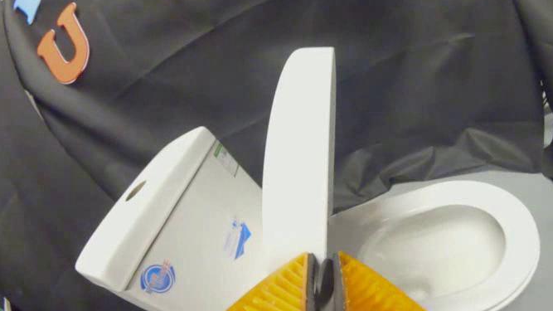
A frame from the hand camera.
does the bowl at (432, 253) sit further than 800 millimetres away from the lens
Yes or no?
no

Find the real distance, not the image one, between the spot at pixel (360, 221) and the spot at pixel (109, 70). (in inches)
around 41.7 inches

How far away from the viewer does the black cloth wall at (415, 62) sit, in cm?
around 81.5 centimetres

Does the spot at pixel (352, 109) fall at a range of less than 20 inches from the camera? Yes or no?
no

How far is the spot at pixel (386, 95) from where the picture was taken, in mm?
around 912 millimetres

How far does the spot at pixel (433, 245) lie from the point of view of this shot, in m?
around 0.469 metres

